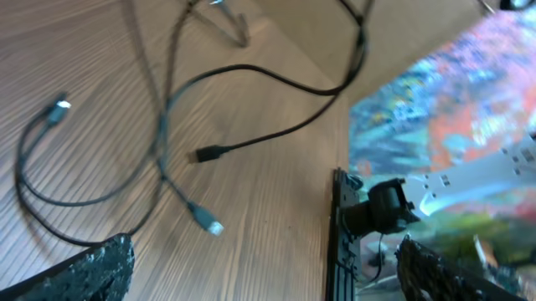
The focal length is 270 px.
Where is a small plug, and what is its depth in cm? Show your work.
Pixel: (205, 220)
Edge pixels: (188, 202), (219, 233)
Size in the image = sqrt((219 - 188)^2 + (233 - 202)^2) = 44 px
Actual size: about 6.3 cm
Depth = focal length * actual size / size in the image = 270 * 6.3 / 44 = 38.7 cm
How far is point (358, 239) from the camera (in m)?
0.574
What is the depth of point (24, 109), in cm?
30.3
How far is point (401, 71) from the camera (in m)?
0.895
